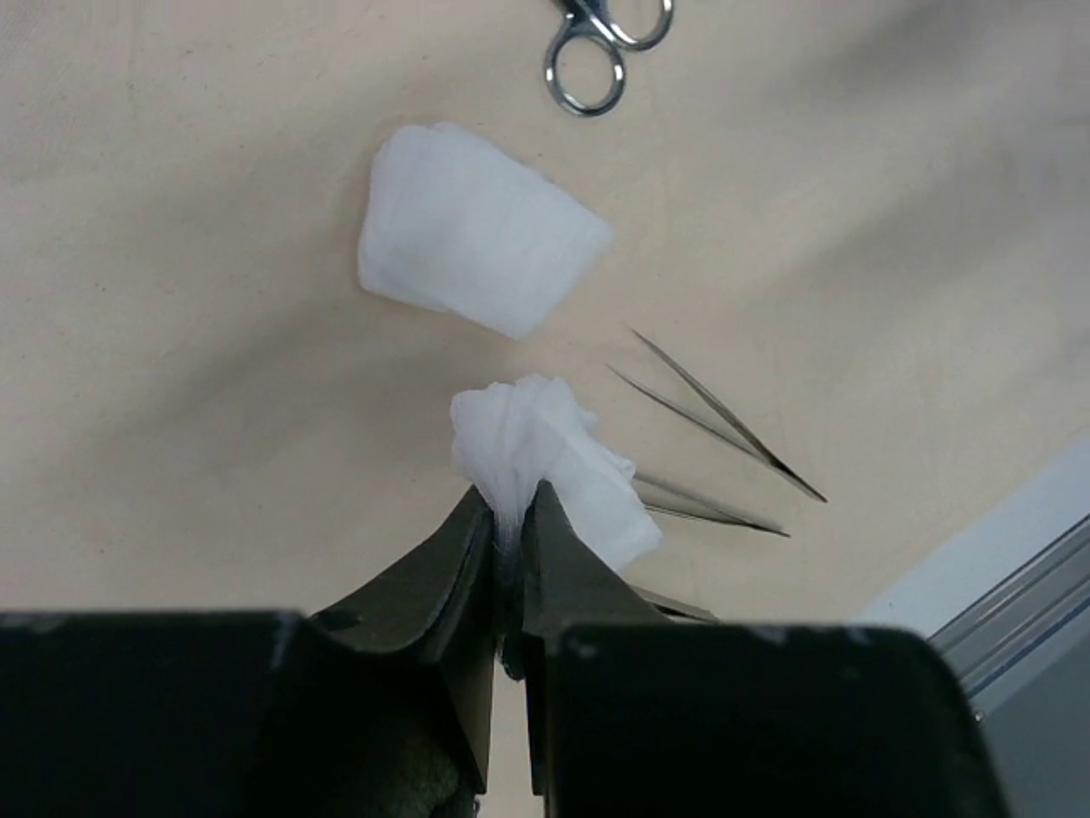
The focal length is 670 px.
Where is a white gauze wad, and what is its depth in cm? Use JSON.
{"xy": [470, 237], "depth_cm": 20.2}
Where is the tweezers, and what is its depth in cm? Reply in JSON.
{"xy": [746, 442], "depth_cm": 28.1}
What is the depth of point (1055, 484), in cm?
37.3
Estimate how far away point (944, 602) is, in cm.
36.8
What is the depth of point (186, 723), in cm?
3.0
